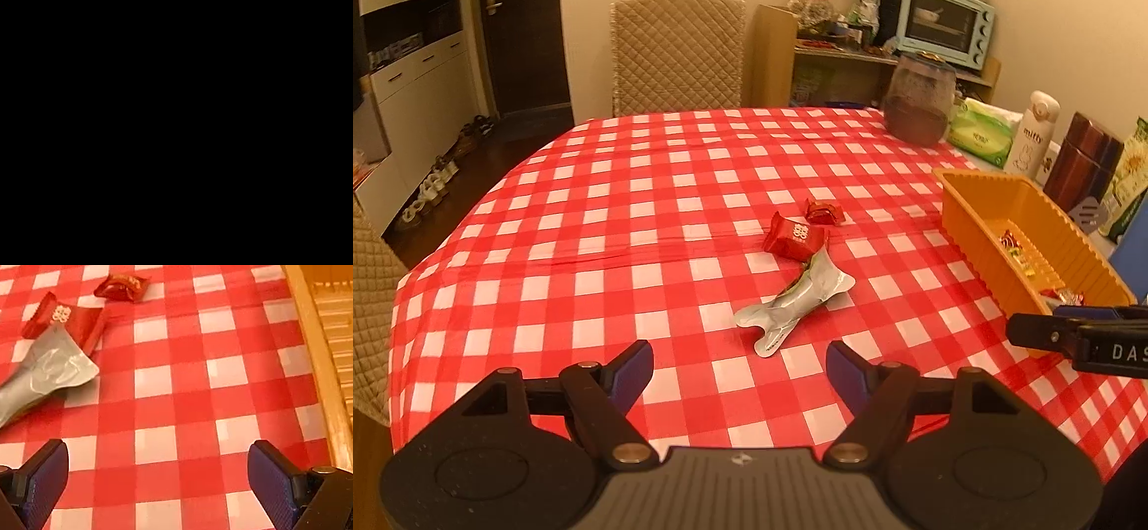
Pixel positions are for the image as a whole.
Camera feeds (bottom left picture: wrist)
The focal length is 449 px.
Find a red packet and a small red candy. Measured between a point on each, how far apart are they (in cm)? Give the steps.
Red packet: pixel (65, 320), depth ≈ 36.5 cm
Small red candy: pixel (122, 287), depth ≈ 39.9 cm
Gap across the image ≈ 5.5 cm
Depth gap = 39.9 - 36.5 = 3.4 cm
Straight-line distance = √(gap across the image² + depth gap²) = √(5.5² + 3.4²) = 6.5 cm
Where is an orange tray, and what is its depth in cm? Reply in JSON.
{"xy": [304, 287], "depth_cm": 28.0}
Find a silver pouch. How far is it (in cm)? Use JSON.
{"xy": [32, 384], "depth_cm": 31.9}
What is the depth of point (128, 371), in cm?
34.4
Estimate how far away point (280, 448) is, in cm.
27.2
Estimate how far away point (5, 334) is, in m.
0.404
